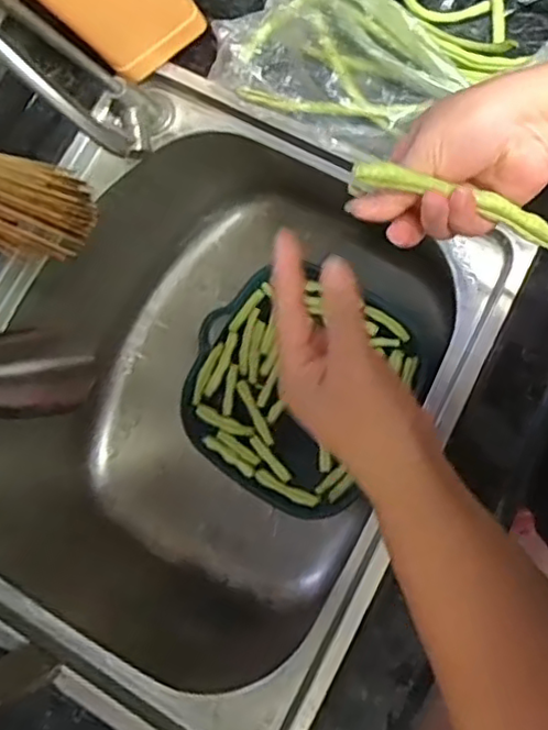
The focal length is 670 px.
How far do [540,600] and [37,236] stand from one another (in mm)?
361

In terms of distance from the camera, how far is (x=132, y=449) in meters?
0.798

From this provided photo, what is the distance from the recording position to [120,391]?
2.652ft

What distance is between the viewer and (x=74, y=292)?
0.673 m

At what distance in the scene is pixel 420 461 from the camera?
13.65 inches

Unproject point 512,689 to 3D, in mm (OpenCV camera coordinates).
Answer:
(108, 137, 313)

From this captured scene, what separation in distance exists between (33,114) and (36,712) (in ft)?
1.539

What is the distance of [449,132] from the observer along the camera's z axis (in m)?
0.326

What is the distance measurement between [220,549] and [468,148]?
544 millimetres

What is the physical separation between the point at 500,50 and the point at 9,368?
409mm

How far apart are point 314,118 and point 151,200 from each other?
0.665 feet

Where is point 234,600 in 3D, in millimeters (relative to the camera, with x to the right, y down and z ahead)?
(-23, 213, 735)

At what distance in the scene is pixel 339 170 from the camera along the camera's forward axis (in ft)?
1.829

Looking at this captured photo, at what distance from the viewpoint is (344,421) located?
0.353m

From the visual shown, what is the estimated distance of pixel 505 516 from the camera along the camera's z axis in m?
0.711

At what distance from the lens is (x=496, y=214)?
0.343 m

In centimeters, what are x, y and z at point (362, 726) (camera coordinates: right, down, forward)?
(7.2, 24.1, 52.8)
